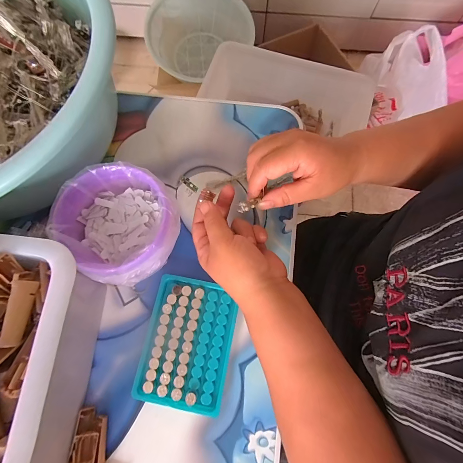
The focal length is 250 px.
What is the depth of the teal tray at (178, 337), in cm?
27.9
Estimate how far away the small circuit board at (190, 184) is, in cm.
26.6
